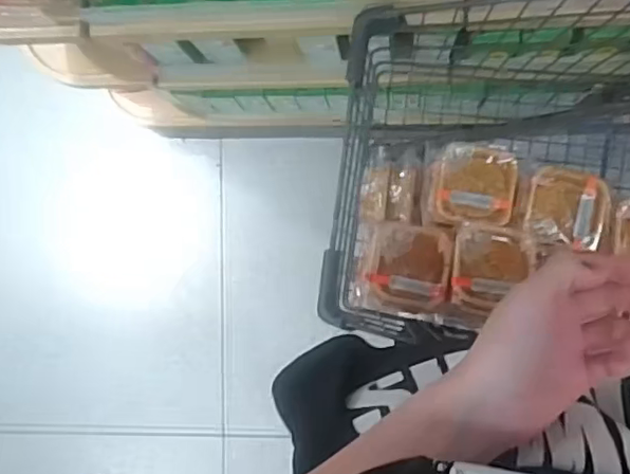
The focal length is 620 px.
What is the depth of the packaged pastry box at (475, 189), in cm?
77.2
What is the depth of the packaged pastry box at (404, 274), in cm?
75.2
